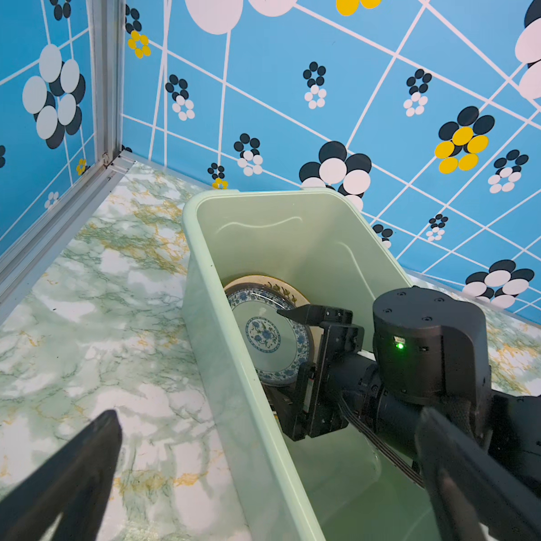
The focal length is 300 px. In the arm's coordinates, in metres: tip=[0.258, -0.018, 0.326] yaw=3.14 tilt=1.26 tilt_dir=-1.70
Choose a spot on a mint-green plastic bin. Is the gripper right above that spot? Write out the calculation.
Mint-green plastic bin: at (235, 222)
Going straight down, the gripper lands at: (148, 522)
Offset right in the image ≈ 0.024 m
Offset up in the image ≈ 0.273 m
Image right, in the arm's axes = (cos(yaw), sin(yaw)) = (cos(3.14), sin(3.14)) = (-1.000, 0.002)
Image up, in the arm's axes = (-sin(yaw), cos(yaw)) = (-0.002, -1.000)
Move = offset right × image right + offset up × image up = 0.024 × (-1.000, 0.002) + 0.273 × (-0.002, -1.000) = (-0.025, -0.273) m
New position = tip + move = (0.258, -0.018) + (-0.025, -0.273) = (0.233, -0.291) m
Distance to move = √((-0.025)² + (-0.273)²) = 0.274 m
Lined up (within 0.02 m)? 0.274 ≥ 0.02, so no
